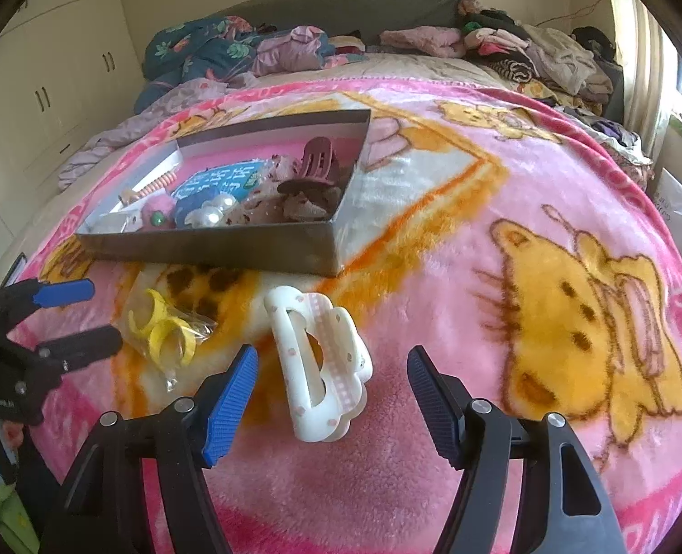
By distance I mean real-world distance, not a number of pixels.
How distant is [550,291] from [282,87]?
723 mm

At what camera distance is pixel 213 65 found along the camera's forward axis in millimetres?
894

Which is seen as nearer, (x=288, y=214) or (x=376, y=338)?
(x=376, y=338)

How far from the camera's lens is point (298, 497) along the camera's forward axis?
95 mm

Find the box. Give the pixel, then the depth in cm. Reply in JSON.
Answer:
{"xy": [226, 251], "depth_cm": 17.0}

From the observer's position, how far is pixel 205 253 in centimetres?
17.6

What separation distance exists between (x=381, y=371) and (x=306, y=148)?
0.606 feet

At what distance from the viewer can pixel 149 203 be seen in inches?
7.98

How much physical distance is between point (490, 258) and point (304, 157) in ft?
0.526

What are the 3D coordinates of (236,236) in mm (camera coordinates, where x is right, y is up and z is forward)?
(-62, 24, 156)

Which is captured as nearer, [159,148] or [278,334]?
[278,334]

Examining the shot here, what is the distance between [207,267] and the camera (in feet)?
0.615

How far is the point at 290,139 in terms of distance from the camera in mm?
321

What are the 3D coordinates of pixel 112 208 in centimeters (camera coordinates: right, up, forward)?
(-28.4, 8.7, 25.3)

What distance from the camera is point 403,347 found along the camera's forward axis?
0.135 m

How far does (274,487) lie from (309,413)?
0.154ft

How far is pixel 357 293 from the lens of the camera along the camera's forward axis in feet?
0.524

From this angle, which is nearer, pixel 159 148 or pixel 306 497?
pixel 306 497

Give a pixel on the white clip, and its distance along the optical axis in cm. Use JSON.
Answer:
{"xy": [317, 368], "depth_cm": 11.3}
